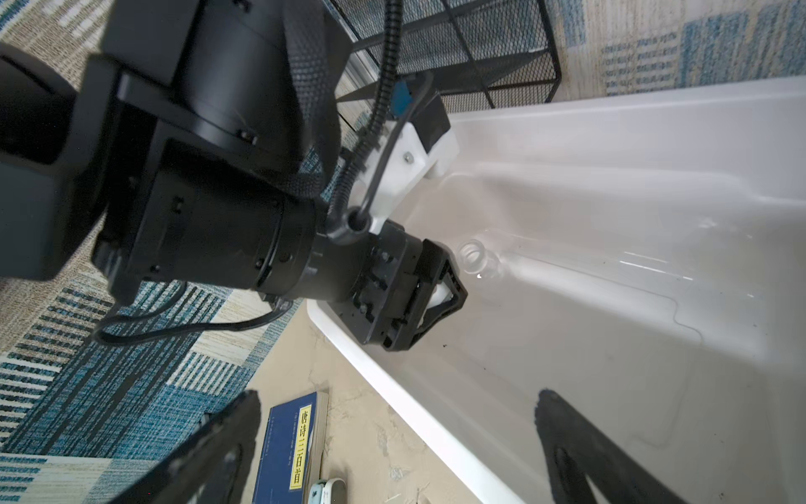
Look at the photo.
**Question:** As seen from the camera, a string stretched from the gripper to the yellow label at (x=303, y=424) would run in which direction, right or left?
**Answer:** left

**Question:** Were the photo reflected across its horizontal midline, where would the white tub at (x=634, y=203) end up, right or left?
**Answer:** right

**Question:** With x increasing rightward, is the step dx from the white tub at (x=634, y=203) to the image centre positive?
**Answer:** no

